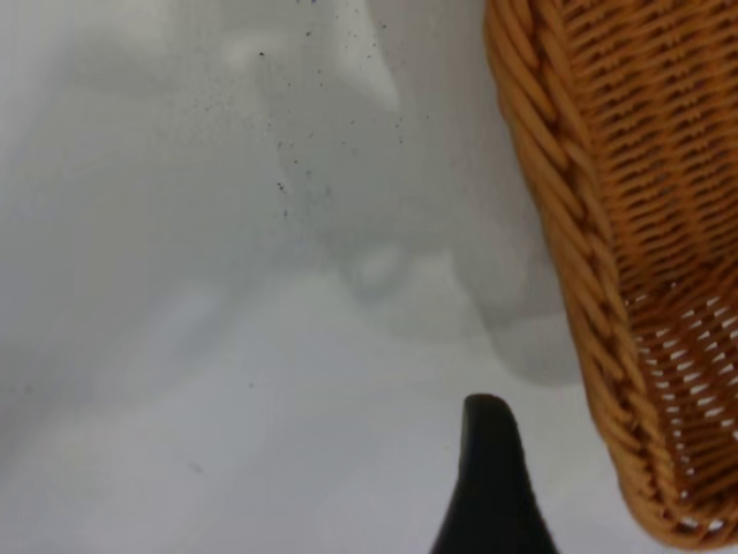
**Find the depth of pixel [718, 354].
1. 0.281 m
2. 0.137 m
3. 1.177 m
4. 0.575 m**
1

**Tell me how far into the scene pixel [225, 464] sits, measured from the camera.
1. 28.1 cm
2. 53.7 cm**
1

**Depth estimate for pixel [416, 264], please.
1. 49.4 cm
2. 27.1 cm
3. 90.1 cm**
2

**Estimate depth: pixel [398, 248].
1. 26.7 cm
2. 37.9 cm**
1

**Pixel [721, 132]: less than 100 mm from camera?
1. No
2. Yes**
1

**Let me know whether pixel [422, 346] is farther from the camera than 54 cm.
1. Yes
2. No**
2

